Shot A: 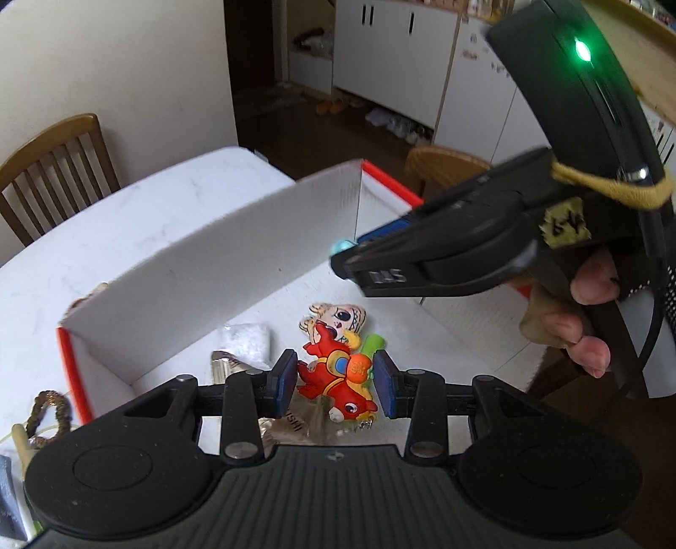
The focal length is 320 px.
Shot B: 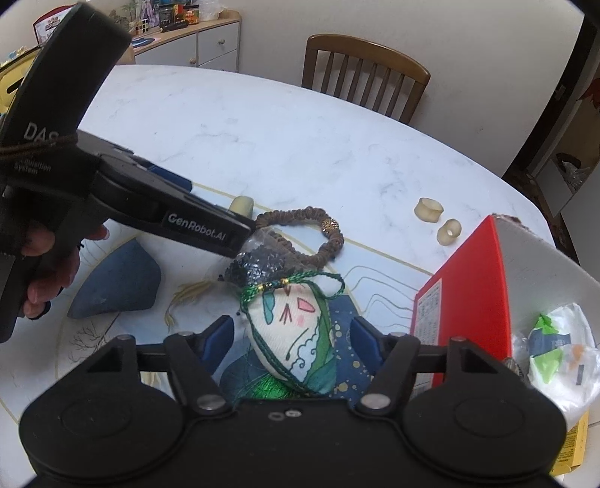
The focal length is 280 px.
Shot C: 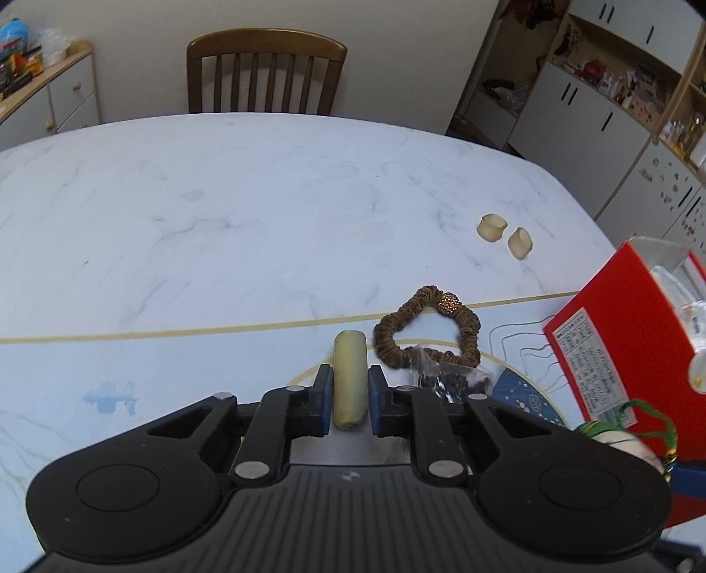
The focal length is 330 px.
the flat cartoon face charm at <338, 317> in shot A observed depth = 0.25 m
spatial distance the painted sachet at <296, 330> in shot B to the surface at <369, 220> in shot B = 0.15 m
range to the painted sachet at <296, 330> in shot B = 0.14 m
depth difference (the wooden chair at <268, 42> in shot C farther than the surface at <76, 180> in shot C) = 0.47 m
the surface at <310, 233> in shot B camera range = 0.23 m
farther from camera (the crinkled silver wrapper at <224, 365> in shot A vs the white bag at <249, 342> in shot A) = the white bag
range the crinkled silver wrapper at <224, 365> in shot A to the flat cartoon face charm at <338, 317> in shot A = 0.10 m
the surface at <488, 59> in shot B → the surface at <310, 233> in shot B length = 0.90 m
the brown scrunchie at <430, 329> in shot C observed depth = 0.21 m
